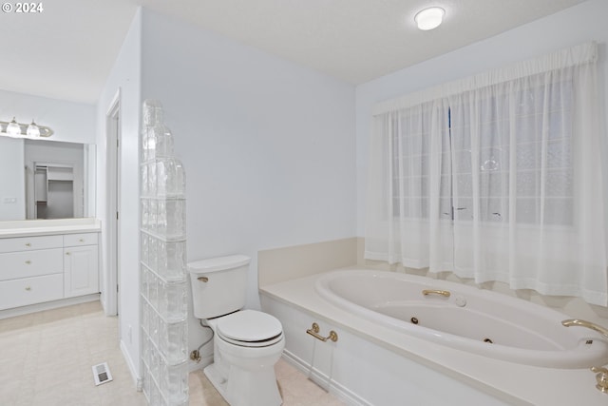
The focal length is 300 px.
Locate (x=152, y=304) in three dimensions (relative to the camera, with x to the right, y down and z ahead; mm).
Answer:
(-795, 534, 1572)

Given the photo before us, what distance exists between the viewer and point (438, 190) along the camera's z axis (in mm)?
2428

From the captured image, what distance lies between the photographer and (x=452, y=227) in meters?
2.39

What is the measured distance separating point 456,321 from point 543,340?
51cm

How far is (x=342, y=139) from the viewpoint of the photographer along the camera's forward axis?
10.0 ft

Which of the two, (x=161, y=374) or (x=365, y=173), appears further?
(x=365, y=173)

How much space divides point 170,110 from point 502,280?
2543mm

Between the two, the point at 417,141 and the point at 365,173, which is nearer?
the point at 417,141

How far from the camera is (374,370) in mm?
1571

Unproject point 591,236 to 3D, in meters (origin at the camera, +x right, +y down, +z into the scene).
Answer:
(1.68, 0.19, 1.75)

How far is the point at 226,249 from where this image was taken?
221cm

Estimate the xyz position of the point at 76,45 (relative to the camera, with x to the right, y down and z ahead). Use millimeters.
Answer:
(-1709, -1185, 2250)

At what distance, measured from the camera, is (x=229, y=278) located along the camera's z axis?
202cm

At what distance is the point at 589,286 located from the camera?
1.76m

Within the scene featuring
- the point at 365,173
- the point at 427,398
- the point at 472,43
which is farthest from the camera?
the point at 365,173

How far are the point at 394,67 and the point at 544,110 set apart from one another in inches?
49.6

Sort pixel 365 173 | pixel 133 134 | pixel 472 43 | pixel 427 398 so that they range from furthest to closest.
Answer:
pixel 365 173, pixel 472 43, pixel 133 134, pixel 427 398

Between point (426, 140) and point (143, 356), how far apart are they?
259 centimetres

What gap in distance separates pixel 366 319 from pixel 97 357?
79.6 inches

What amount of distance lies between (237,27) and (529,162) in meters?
2.17

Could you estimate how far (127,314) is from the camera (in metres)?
2.15

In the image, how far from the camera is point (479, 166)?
86.2 inches
